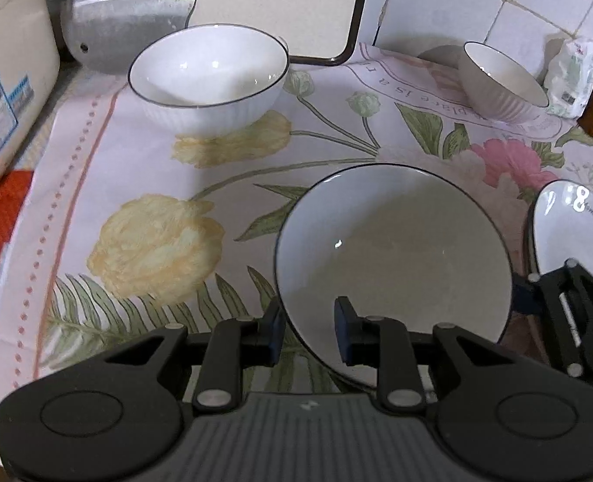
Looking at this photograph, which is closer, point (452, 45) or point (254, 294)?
point (254, 294)

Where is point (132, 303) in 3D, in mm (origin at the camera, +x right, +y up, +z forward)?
(-100, -38, 178)

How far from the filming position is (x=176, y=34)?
0.218 m

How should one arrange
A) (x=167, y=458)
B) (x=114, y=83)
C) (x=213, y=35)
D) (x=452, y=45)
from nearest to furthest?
(x=167, y=458) → (x=213, y=35) → (x=114, y=83) → (x=452, y=45)

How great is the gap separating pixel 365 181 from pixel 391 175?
0.015 metres

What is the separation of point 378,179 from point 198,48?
190 mm

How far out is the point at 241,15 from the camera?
25.8 cm

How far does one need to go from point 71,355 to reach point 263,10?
32.6 centimetres

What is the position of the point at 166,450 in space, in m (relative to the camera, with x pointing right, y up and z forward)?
(-0.024, -0.038, 0.047)

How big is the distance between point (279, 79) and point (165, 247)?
13.3 cm

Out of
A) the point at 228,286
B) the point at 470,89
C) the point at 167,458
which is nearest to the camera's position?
the point at 167,458

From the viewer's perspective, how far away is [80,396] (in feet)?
0.179

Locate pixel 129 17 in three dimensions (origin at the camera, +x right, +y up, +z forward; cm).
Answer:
(-16.7, 21.7, 23.2)

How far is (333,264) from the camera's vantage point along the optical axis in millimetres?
175

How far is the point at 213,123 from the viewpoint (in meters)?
0.198

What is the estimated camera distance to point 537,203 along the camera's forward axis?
0.624 ft

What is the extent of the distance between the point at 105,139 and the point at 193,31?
11.6cm

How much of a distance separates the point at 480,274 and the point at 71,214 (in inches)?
10.57

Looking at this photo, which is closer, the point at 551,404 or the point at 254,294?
the point at 551,404

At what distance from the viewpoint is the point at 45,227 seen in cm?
18.9

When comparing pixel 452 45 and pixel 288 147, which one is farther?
pixel 452 45

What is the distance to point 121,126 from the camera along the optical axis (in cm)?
23.6

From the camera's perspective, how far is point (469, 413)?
0.052 metres
